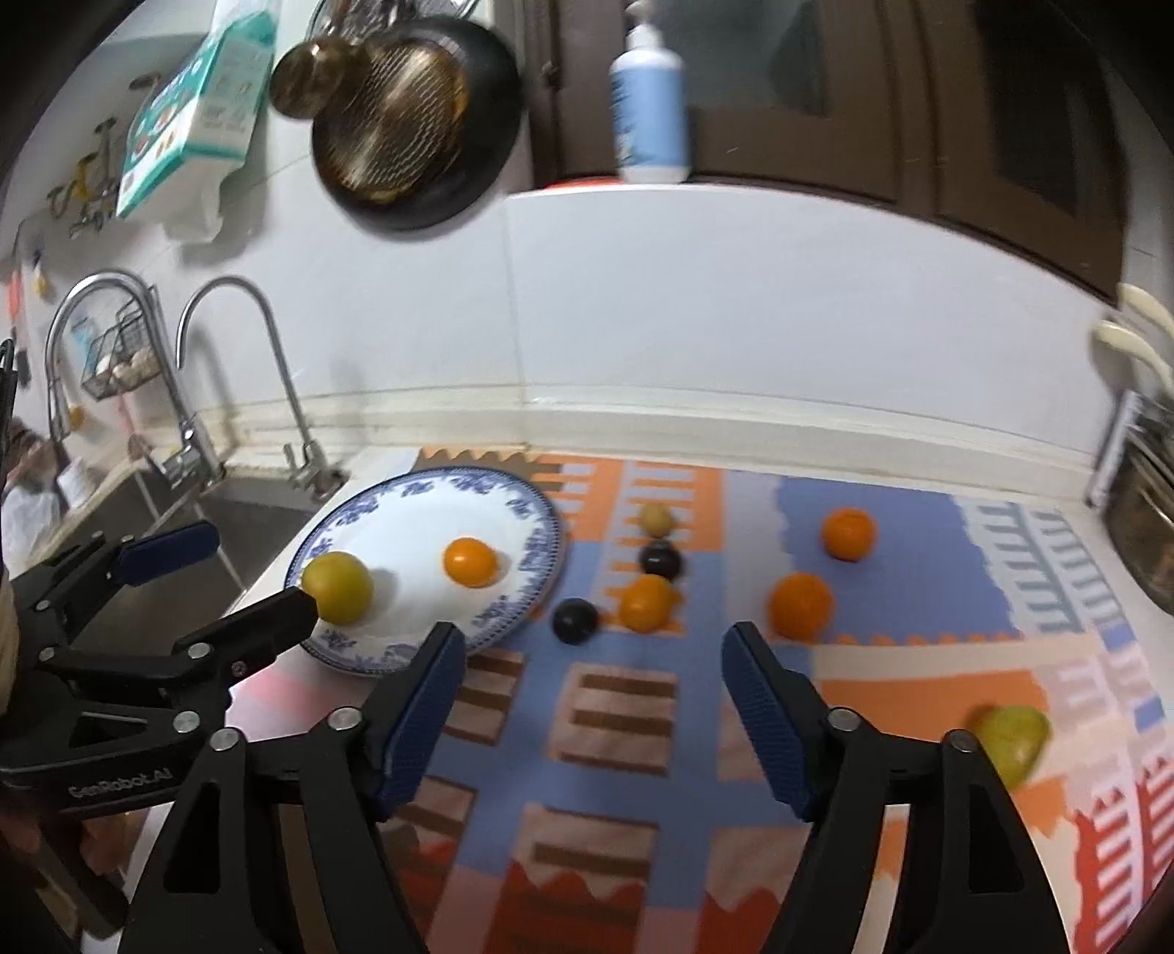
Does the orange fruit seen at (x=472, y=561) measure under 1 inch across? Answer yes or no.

no

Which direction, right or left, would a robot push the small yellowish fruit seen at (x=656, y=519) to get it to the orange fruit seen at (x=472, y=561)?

left

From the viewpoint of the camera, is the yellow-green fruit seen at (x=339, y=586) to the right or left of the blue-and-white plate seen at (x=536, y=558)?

left

